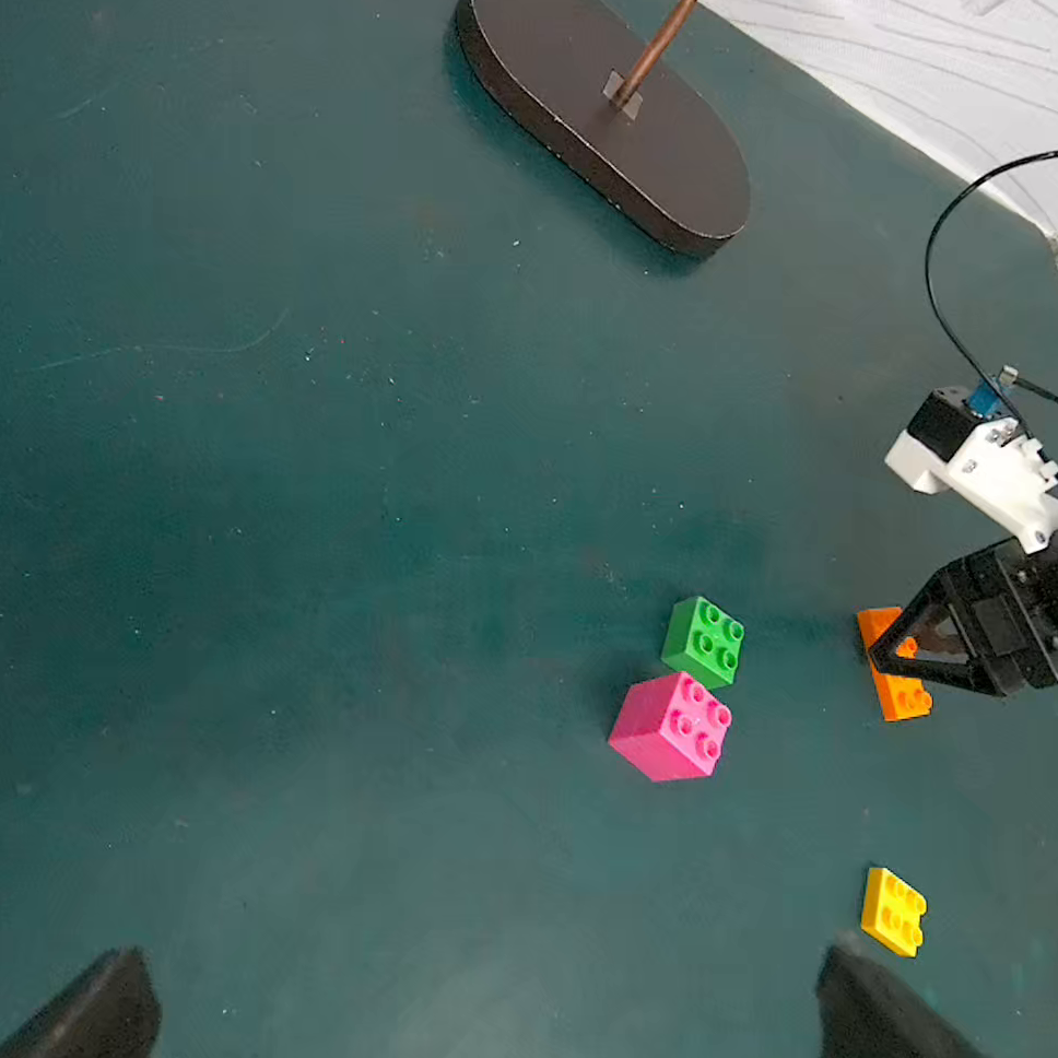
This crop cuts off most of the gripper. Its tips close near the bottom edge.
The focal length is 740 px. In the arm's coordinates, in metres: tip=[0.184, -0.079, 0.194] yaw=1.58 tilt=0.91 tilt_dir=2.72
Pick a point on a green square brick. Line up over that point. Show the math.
Green square brick: at (703, 644)
Going straight down, the gripper lands at: (240, 909)
Gap right in the picture ≈ 0.199 m
Gap up in the picture ≈ 0.104 m
Picture right, in the arm's axes = (cos(yaw), sin(yaw)) = (cos(1.58), sin(1.58)) = (-0.009, 1.000)
Picture up, in the arm's axes = (-sin(yaw), cos(yaw)) = (-1.000, -0.009)
Move = gap right × picture right + gap up × picture up = 0.199 × (-0.009, 1.000) + 0.104 × (-1.000, -0.009) = (-0.106, 0.198) m
New position = tip + move = (0.184, -0.079) + (-0.106, 0.198) = (0.078, 0.119) m
Length of the move = √((-0.106)² + 0.198²) = 0.225 m
Lined up before moving (within 0.02 m)? 0.225 ≥ 0.02, so no
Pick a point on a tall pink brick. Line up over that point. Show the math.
Tall pink brick: at (673, 721)
Going straight down, the gripper lands at: (240, 909)
Gap right in the picture ≈ 0.163 m
Gap up in the picture ≈ 0.066 m
Picture right, in the arm's axes = (cos(yaw), sin(yaw)) = (cos(1.58), sin(1.58)) = (-0.009, 1.000)
Picture up, in the arm's axes = (-sin(yaw), cos(yaw)) = (-1.000, -0.009)
Move = gap right × picture right + gap up × picture up = 0.163 × (-0.009, 1.000) + 0.066 × (-1.000, -0.009) = (-0.067, 0.162) m
New position = tip + move = (0.184, -0.079) + (-0.067, 0.162) = (0.117, 0.083) m
Length of the move = √((-0.067)² + 0.162²) = 0.175 m
Lined up before moving (within 0.02 m)? 0.175 ≥ 0.02, so no
